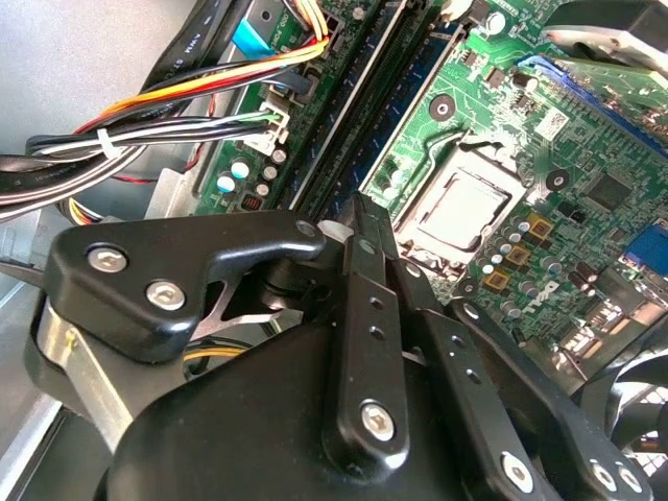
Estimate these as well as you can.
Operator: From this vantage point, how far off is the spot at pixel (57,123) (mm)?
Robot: 191
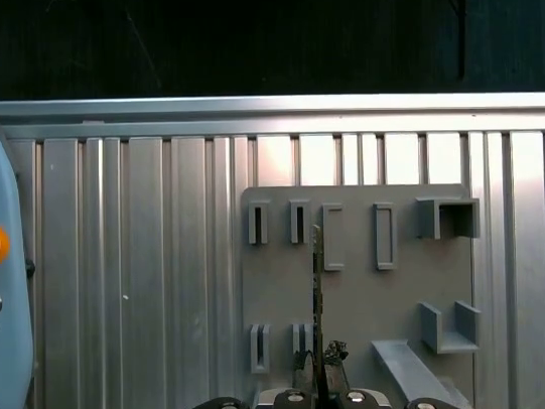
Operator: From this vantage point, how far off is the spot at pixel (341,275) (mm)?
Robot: 358
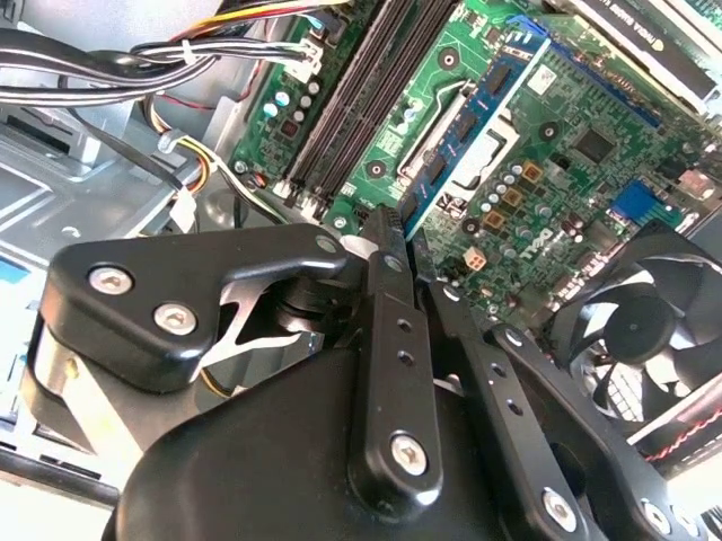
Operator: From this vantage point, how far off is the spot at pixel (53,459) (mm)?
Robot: 195
